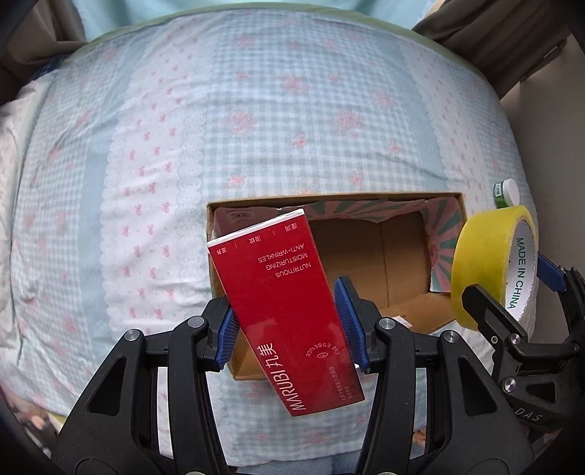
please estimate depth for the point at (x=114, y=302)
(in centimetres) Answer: 24.5
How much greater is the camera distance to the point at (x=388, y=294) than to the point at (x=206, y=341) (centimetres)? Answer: 23.4
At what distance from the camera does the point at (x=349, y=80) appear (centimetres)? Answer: 34.7
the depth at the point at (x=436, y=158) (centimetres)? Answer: 35.3
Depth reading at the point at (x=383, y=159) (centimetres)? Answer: 33.3
